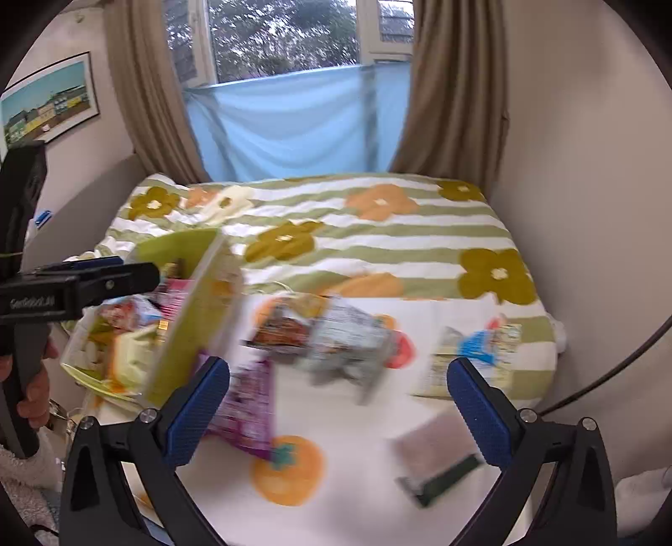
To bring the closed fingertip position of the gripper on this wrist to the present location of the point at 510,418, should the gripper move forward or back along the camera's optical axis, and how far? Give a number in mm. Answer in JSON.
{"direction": "back", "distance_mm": 66}

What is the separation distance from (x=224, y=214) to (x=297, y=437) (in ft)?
3.271

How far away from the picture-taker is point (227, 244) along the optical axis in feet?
1.202

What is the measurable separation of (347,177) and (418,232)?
47.8 cm

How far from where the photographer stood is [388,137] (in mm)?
1226

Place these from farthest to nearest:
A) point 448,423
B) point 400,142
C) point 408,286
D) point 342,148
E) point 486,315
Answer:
point 342,148
point 400,142
point 408,286
point 486,315
point 448,423

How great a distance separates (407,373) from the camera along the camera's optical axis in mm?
322

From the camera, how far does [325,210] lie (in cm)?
95.8

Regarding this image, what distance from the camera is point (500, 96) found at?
2.495 feet

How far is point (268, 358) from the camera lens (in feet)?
1.148

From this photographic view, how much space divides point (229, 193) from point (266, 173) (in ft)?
1.441

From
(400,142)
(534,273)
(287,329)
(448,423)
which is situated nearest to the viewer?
(448,423)

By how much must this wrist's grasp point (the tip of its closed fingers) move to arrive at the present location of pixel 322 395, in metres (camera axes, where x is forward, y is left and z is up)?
(0.183, 0.017, -0.104)

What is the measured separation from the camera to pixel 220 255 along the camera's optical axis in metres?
0.349

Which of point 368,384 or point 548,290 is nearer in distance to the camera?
point 368,384

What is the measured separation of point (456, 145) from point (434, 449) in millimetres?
1292

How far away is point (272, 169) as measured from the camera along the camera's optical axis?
55.80 inches

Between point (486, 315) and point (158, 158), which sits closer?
point (486, 315)

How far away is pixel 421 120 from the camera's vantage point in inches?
37.86

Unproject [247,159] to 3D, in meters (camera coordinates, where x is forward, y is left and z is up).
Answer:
(1.373, 0.532, 0.767)

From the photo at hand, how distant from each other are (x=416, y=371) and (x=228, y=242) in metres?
0.332

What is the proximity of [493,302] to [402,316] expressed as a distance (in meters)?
0.153

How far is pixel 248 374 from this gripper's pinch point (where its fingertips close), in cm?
20.1

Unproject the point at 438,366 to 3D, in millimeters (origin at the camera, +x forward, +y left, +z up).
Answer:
(297, -130, -102)

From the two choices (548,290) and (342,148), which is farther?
(342,148)

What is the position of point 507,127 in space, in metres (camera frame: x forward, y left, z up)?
(0.839, -0.815, 0.749)

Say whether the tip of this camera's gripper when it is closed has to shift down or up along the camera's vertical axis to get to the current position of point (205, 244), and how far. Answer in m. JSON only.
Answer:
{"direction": "up", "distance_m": 0.107}
